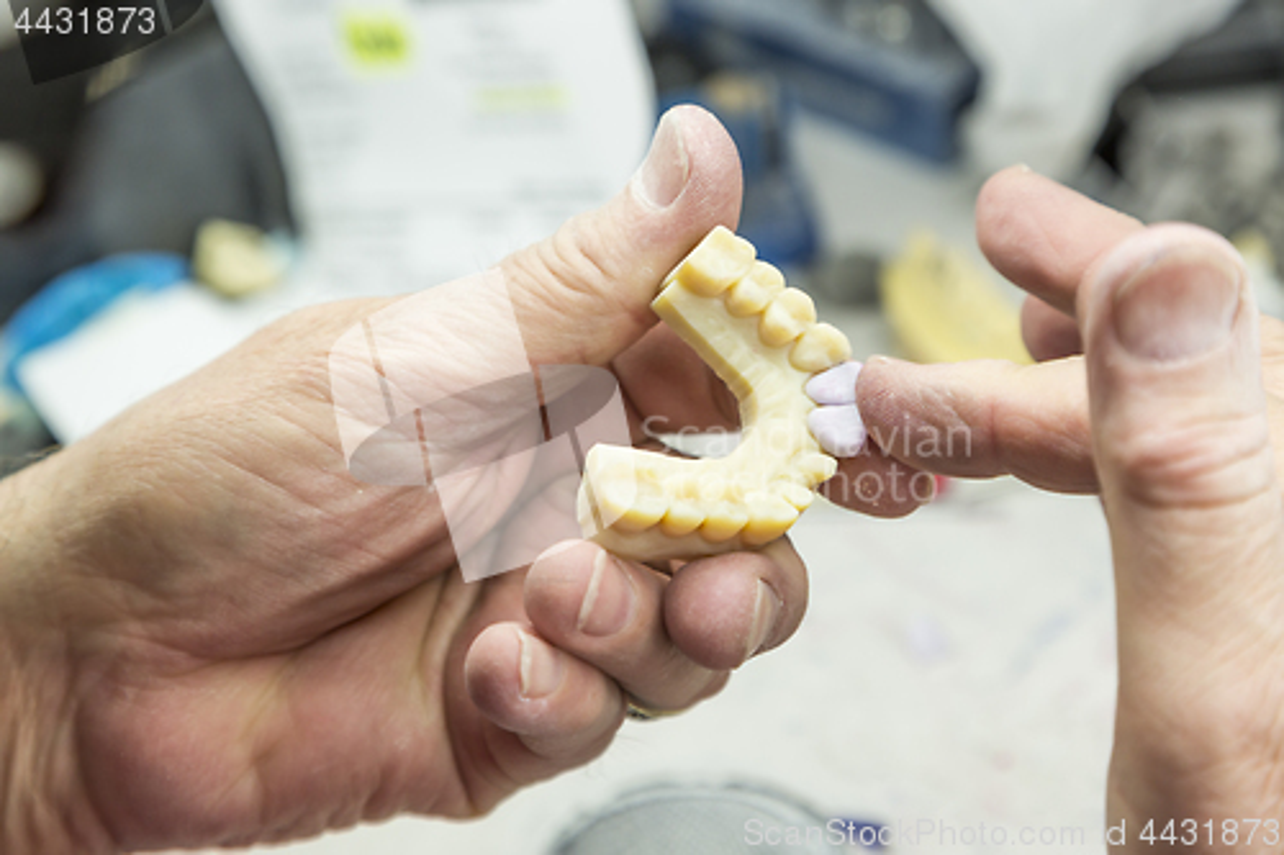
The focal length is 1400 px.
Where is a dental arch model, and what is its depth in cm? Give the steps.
Location: (769, 417)
Endpoints: (671, 558), (779, 273)
Size in the image = sqrt((779 - 671)^2 + (558 - 273)^2) = 305 px
Physical size ≈ 6.0 cm
Depth = focal length * physical size / size in the image = 1400 * 6.0 / 305 = 27.5 cm
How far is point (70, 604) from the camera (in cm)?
31.8
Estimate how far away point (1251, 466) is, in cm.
22.1
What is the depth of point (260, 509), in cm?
30.4
